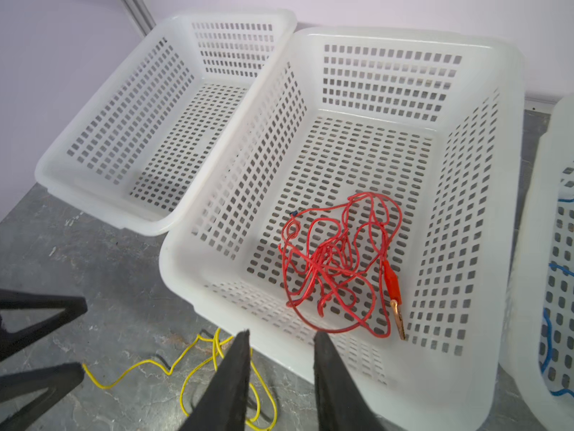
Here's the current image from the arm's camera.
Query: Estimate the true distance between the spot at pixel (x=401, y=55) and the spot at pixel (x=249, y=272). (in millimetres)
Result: It's about 314 mm.
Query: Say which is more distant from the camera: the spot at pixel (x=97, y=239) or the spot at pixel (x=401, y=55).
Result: The spot at pixel (x=97, y=239) is the farther one.
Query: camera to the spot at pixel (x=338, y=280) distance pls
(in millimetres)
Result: 284 mm.
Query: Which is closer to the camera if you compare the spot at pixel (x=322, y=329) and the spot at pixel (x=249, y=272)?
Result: The spot at pixel (x=322, y=329), it seems.
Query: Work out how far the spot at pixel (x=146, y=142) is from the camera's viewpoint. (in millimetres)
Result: It's 419 mm away.
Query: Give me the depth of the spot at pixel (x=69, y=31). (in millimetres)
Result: Somewhere near 471 mm.
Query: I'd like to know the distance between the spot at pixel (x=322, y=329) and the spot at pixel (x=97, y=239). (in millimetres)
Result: 371 mm or so.
